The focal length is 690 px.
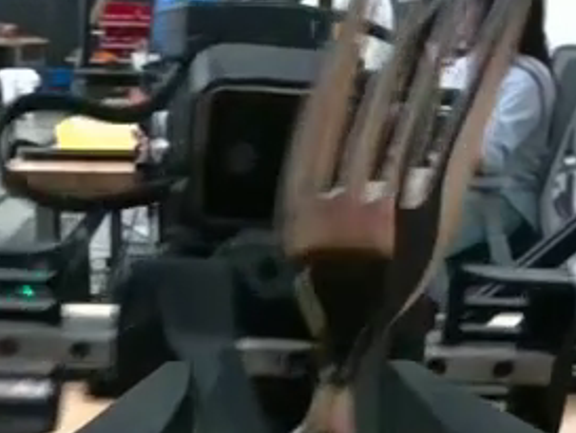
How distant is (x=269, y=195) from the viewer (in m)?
0.21

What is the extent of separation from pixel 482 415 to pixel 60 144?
1.78 metres

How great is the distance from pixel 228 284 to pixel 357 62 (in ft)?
0.26

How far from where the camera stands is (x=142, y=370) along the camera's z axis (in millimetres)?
176

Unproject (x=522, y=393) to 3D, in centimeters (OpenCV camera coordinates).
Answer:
(7.0, 5.4, 20.7)

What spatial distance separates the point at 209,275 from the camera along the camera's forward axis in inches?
7.05

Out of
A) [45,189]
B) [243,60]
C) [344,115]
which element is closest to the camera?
[344,115]

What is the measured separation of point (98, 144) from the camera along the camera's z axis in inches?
68.98

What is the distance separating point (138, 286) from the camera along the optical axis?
0.574 feet

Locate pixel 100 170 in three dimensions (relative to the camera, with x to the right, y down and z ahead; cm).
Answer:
(-45.0, -11.0, 161.7)

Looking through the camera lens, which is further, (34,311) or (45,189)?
(45,189)

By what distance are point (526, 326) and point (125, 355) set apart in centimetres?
11.8

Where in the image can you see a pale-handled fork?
(368, 205)

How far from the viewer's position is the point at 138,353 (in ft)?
0.57

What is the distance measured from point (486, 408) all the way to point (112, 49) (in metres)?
3.27

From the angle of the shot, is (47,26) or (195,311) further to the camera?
(47,26)

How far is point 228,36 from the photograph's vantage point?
0.25 m

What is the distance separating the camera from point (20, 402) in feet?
0.64
